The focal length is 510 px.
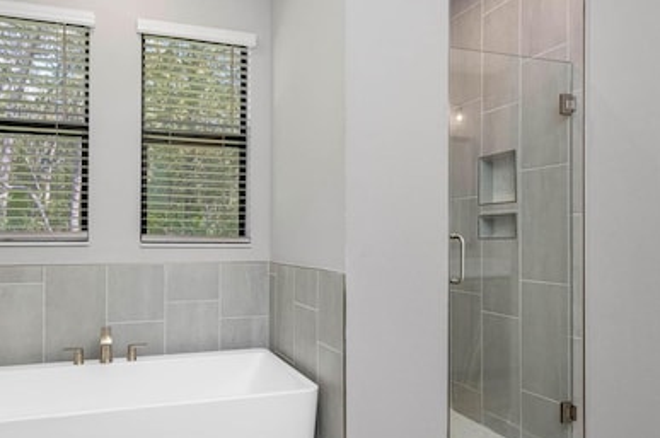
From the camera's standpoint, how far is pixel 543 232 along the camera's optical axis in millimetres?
2635

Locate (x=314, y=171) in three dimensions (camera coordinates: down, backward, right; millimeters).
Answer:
(-212, -2362, -80)

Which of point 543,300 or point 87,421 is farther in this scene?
point 543,300

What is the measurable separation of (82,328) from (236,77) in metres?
1.60

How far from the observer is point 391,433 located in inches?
82.4

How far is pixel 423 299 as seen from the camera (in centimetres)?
219

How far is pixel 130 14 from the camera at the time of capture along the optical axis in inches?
106

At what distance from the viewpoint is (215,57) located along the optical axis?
9.44 feet

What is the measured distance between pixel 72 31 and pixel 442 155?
6.38 ft

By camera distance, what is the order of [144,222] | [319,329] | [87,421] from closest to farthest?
[87,421], [319,329], [144,222]

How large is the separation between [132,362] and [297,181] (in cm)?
123

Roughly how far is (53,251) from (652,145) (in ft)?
9.04

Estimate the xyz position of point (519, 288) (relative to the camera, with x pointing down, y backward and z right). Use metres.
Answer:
(0.35, -2.63, 0.91)

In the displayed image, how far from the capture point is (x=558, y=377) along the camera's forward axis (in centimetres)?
261

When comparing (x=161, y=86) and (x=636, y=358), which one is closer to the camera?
(x=636, y=358)

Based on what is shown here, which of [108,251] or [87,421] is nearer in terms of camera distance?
[87,421]

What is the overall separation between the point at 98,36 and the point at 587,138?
97.3 inches

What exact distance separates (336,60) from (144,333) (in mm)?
1673

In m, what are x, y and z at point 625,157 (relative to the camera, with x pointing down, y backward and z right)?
(-0.26, -2.41, 1.26)

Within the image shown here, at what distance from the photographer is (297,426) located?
2032mm

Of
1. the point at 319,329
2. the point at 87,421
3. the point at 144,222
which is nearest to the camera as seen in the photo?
the point at 87,421

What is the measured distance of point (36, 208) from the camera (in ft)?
8.05

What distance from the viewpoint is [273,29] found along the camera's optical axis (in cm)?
297
